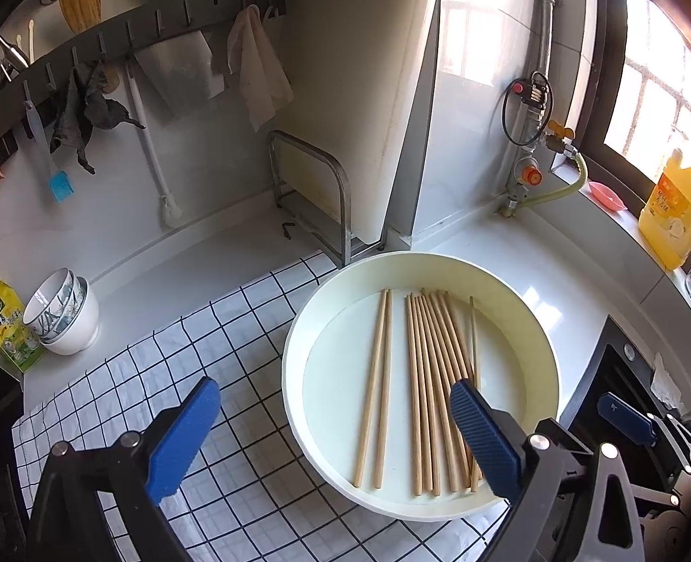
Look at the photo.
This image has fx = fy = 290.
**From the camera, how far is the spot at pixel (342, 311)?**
Approximately 13.9 in

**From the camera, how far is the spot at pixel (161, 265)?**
Approximately 17.6 in

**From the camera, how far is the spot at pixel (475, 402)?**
Approximately 3.4 in

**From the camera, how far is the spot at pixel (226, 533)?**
Approximately 7.6 in

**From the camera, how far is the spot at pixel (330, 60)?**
Approximately 10.9 in

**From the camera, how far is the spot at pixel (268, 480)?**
Approximately 9.5 in

